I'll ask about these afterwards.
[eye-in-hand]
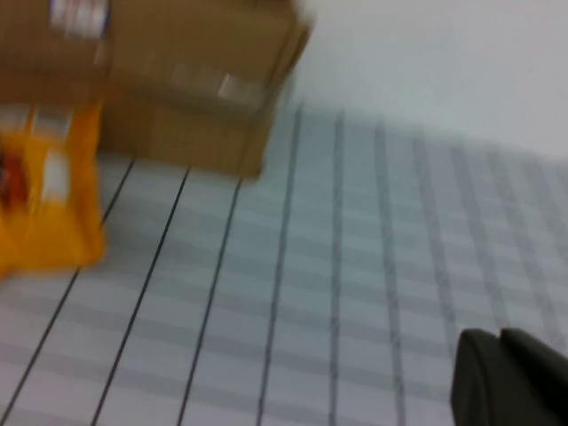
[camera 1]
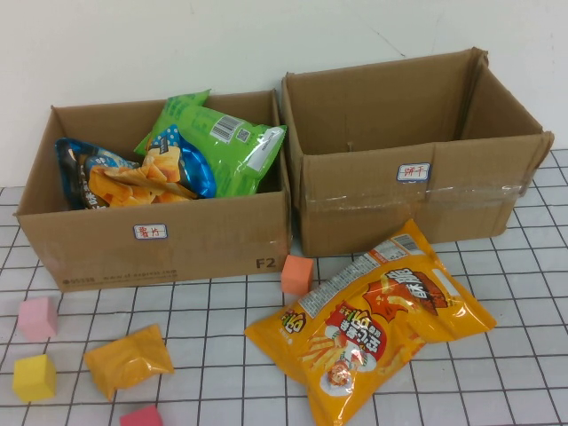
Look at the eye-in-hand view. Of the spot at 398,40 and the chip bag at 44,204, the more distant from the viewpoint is the spot at 398,40.
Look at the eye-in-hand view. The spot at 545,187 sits 60.4 cm from the camera.
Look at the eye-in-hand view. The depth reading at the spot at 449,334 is 42.5 cm.
